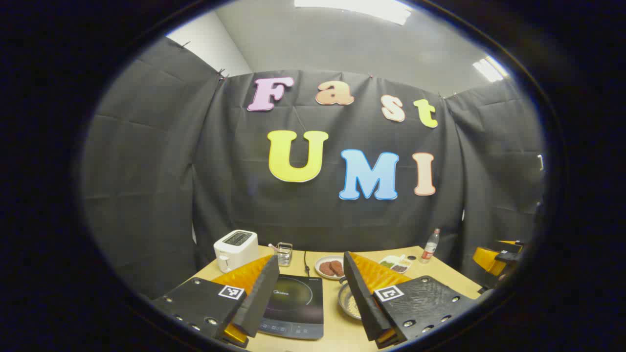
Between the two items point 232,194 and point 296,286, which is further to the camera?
point 232,194

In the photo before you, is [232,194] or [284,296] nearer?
[284,296]

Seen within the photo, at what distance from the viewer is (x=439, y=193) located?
869 millimetres

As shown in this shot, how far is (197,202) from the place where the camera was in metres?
0.843

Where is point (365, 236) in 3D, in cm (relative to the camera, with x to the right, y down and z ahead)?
(33.0, 40.1, 88.1)

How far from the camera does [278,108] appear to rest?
2.846 feet

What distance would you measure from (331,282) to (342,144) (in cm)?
80.9

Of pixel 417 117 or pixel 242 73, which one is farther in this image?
pixel 242 73

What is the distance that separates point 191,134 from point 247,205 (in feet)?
2.243

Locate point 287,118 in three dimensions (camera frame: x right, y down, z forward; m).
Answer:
(-0.154, -0.424, 0.866)

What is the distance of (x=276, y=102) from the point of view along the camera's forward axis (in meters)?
0.868

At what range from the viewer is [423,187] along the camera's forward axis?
0.871 metres

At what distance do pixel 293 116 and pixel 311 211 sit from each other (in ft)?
2.128

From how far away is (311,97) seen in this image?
86.9cm

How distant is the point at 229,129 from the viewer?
2.821 ft

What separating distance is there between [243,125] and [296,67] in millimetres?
1155

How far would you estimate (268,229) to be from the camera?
87.4 centimetres
